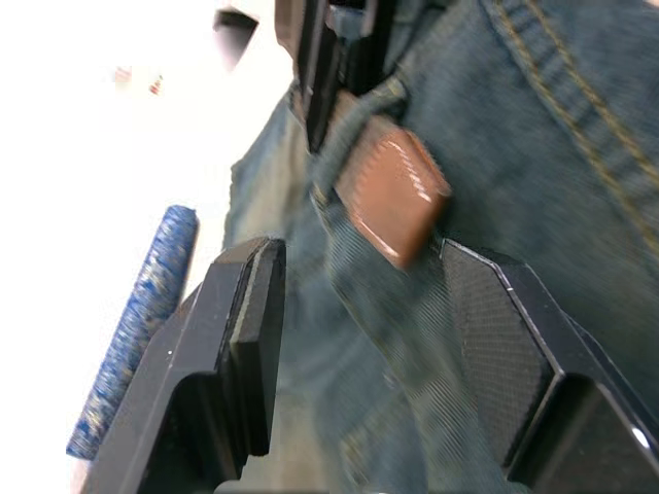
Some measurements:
Operator: quick check: point (320, 472) or point (463, 46) closer to cam? Use a full sentence.
Robot: Of point (320, 472) and point (463, 46), the shallower in depth is point (463, 46).
Operator: Which one is farther, camera-wise: point (95, 382) or point (507, 57)? Use a full sentence.
Robot: Of point (95, 382) and point (507, 57), the one sitting further away is point (95, 382).
Operator: what is distance of point (159, 377) to the camera
Use m. Use a full sentence.
Robot: The z-distance from the camera to point (159, 377) is 0.057 m.
Operator: Is point (446, 206) more than 0.3 m from where the picture was taken? Yes or no?
Robot: no
